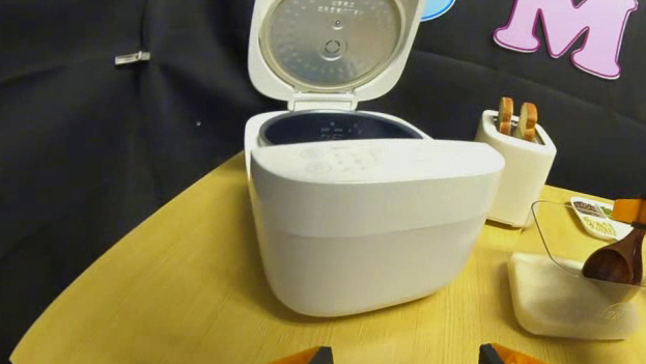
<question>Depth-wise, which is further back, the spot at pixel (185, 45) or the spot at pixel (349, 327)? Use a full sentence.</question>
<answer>Of the spot at pixel (185, 45) and the spot at pixel (349, 327), the one farther from the camera is the spot at pixel (185, 45).</answer>
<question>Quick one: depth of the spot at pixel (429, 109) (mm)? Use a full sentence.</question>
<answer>The range from the camera to the spot at pixel (429, 109) is 723 millimetres.</answer>
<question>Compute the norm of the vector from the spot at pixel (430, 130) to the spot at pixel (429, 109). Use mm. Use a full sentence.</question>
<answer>distance from the spot at pixel (430, 130) to the spot at pixel (429, 109) is roughly 57 millimetres</answer>
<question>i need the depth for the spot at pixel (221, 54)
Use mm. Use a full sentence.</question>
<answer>Judging by eye, the spot at pixel (221, 54) is 766 millimetres from the camera.</answer>
